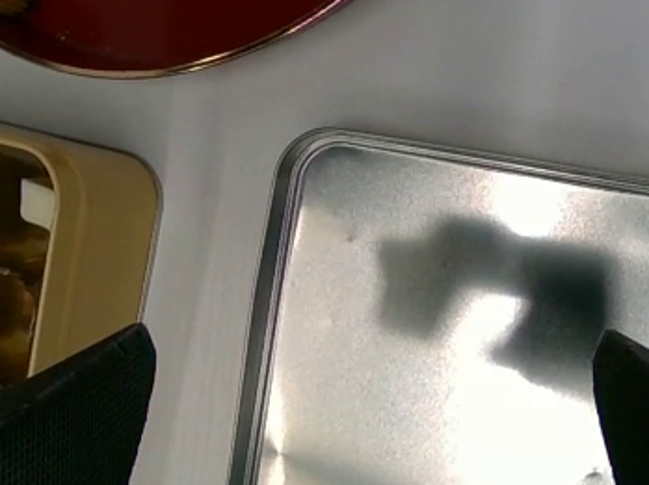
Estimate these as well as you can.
Taking depth into account, what's the distance between point <220, 183> and point <75, 348>?
Answer:
A string stretched from point <220, 183> to point <75, 348> would measure 8.2 centimetres.
Taking depth into account, what's the distance between point <469, 151> and point <460, 452>?
Answer:
A string stretched from point <469, 151> to point <460, 452> would measure 10.8 centimetres.
Taking depth into account, what's the distance between point <64, 398> and point <581, 329>?
Answer:
A string stretched from point <64, 398> to point <581, 329> would measure 18.1 centimetres.
Compare the depth of point <581, 329> and point <240, 476>; which is closer to the camera?
Answer:
When point <581, 329> and point <240, 476> are compared by distance to the camera, the closer is point <581, 329>.
Looking at this photo, would you say point <64, 398> is nearer to the camera than point <75, 348>? (yes/no)
Answer:
yes
Is it point <469, 151> or point <220, 183> that's closer to the camera?
Answer:
Weighing point <469, 151> against point <220, 183> for camera distance, the nearer is point <469, 151>.
How far away from the viewer does point <460, 452> sit?
Answer:
From where the picture was taken, point <460, 452> is about 25.9 centimetres away.
